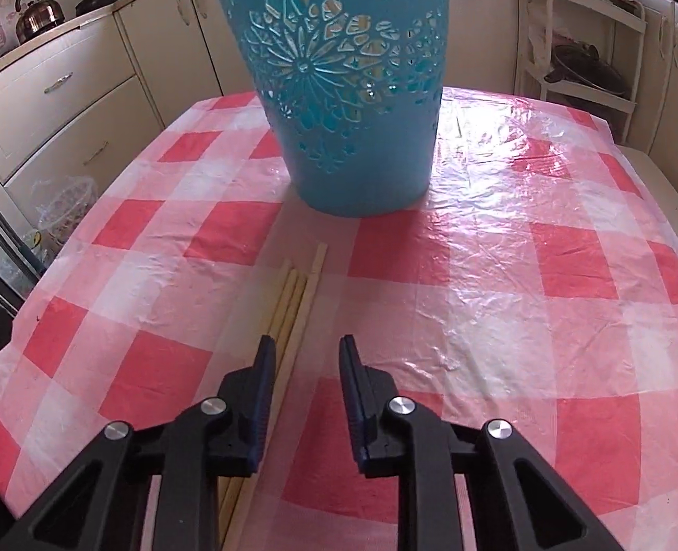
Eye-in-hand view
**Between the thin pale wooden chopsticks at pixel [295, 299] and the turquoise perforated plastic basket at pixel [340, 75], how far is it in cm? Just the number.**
11.0

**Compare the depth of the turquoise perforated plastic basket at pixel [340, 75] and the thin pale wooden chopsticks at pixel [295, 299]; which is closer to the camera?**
turquoise perforated plastic basket

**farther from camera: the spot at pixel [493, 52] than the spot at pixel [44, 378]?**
yep

